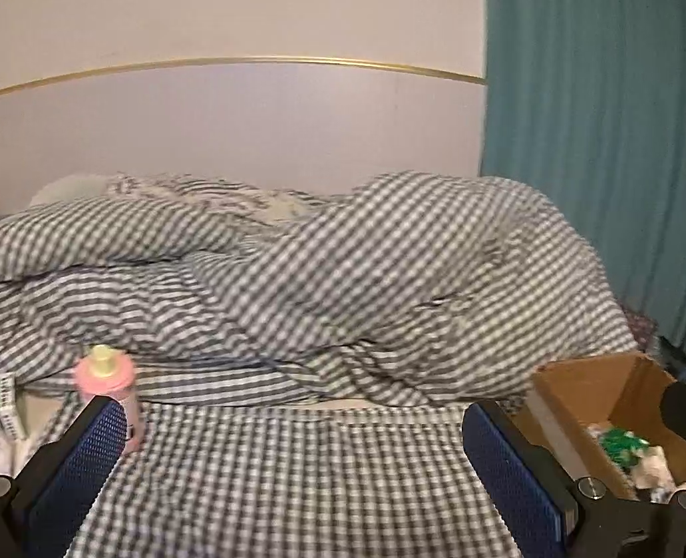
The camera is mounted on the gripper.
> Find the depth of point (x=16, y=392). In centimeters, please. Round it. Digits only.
45
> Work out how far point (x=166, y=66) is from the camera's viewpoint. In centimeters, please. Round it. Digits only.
113
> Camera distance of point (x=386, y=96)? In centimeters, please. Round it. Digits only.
126
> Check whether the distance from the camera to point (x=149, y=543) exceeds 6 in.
Yes
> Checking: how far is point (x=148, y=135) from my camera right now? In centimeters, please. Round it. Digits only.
121
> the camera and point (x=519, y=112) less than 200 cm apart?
Yes
